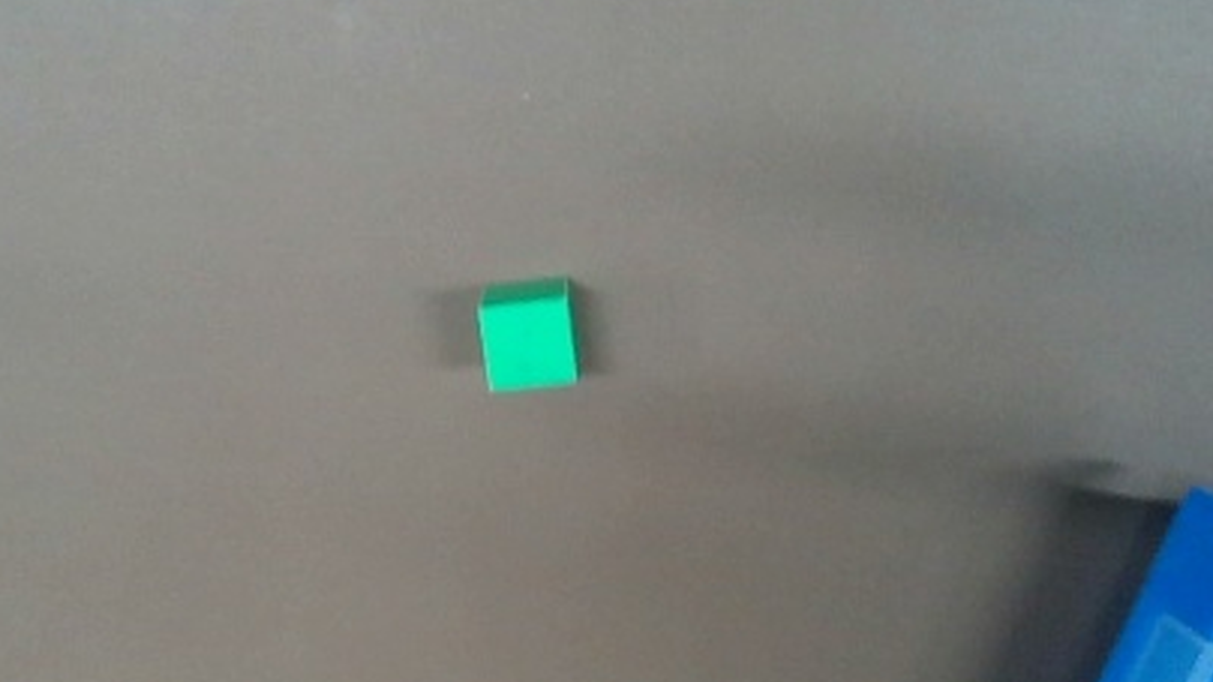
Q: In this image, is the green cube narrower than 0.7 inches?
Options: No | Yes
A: No
